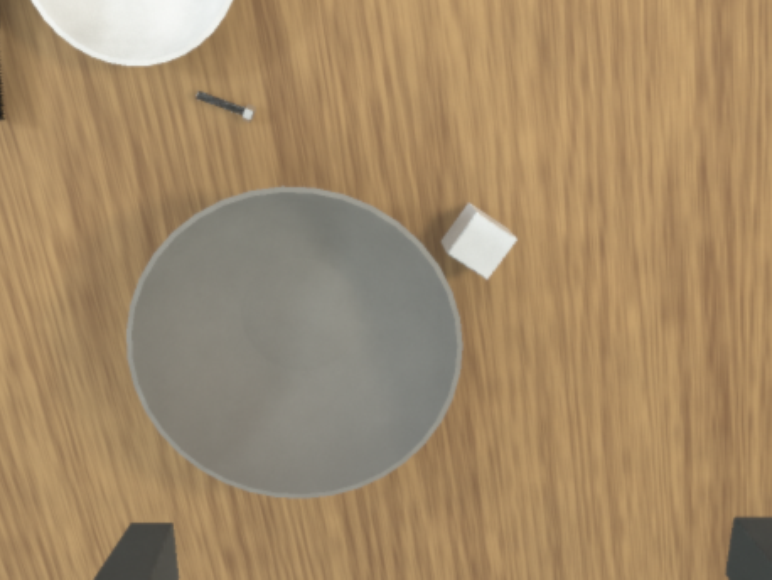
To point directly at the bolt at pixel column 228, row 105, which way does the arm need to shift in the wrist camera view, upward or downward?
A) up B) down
A)
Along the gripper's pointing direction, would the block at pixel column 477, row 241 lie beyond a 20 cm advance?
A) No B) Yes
B)
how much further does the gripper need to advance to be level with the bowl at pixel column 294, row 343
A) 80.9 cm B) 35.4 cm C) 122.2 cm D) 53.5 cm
B)
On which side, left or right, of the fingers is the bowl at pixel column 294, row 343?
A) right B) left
B)
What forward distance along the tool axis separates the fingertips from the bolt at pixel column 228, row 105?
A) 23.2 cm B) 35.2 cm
B)
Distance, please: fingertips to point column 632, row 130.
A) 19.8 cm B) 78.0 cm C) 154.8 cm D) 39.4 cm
D)
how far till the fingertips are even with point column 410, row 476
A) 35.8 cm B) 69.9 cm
A)
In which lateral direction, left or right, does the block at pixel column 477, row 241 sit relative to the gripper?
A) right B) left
A)
